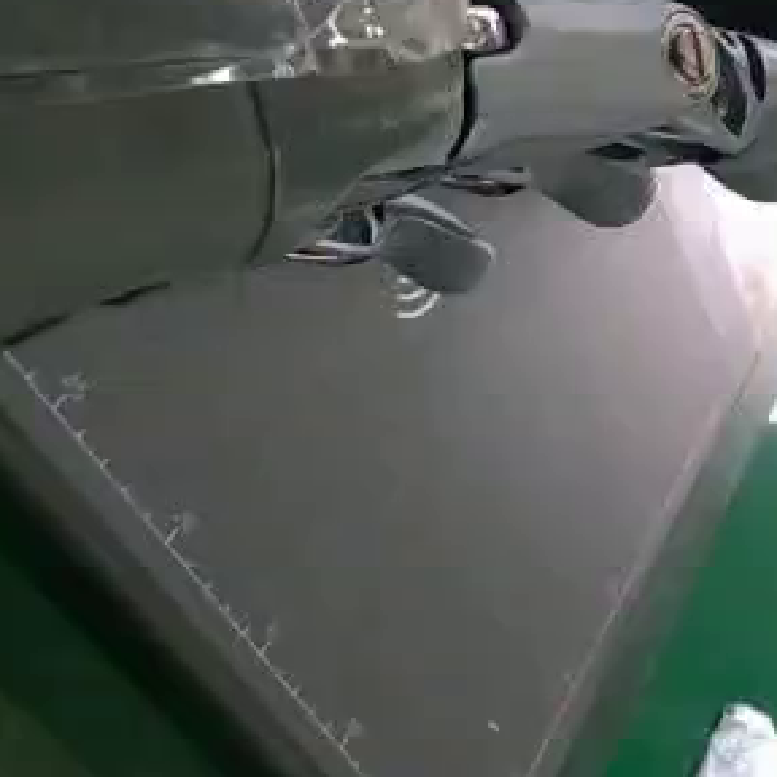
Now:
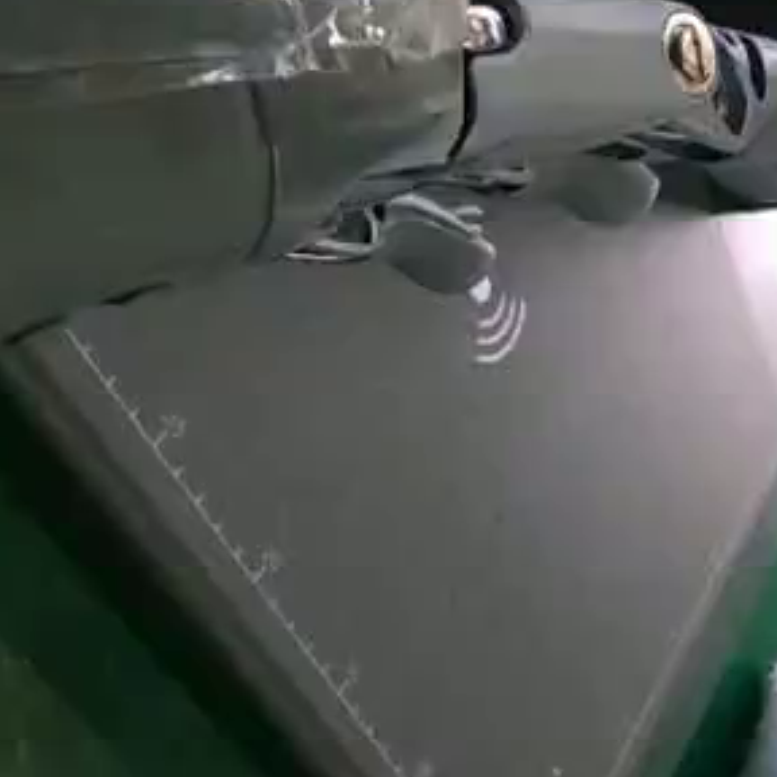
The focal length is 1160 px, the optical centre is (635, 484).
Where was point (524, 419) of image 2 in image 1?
[451, 377]
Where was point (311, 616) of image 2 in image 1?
[229, 578]
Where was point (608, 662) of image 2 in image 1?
[547, 619]
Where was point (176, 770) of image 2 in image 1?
[99, 735]
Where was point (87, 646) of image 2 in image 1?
out of view
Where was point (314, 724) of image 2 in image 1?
[236, 686]
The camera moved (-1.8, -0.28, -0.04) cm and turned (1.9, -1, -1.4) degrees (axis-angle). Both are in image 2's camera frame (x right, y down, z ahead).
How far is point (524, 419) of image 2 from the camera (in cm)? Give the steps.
Match in image 1: (451, 377)
Lens distortion: small
Without the rotation = (451, 377) rotated by (-1.9, 1, 1.4) degrees = (474, 412)
Disparity in x = 474 - 524 = -50 px
Pixels from centre = 474 - 635 = -161 px
Depth = (focal length · move right - pixels from centre · move ahead) / disparity = (1160 · (-1.8) - (-161) · (-0.04)) / (-50) = (-2088 - 6.44) / (-50) = -2094.44 / (-50) = 41.9 cm
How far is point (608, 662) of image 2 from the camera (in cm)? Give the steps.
Match in image 1: (547, 619)
Lens distortion: small
Without the rotation = (547, 619) rotated by (-1.9, 1, 1.4) degrees = (563, 656)
Disparity in x = 563 - 608 = -45 px
Pixels from centre = 563 - 635 = -72 px
Depth = (focal length · move right - pixels from centre · move ahead) / disparity = (1160 · (-1.8) - (-72) · (-0.04)) / (-45) = (-2088 - 2.88) / (-45) = -2090.88 / (-45) = 46.5 cm
